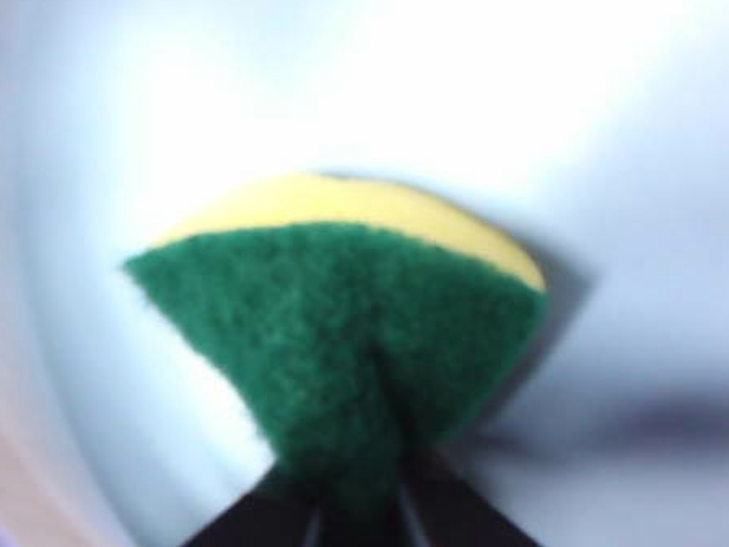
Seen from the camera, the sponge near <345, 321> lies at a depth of 4.2in.
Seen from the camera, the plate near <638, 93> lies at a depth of 4.5in.
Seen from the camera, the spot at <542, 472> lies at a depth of 5.7in.
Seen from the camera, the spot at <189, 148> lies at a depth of 5.5in.
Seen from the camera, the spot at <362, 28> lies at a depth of 4.9in.
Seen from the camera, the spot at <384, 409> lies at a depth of 4.4in.
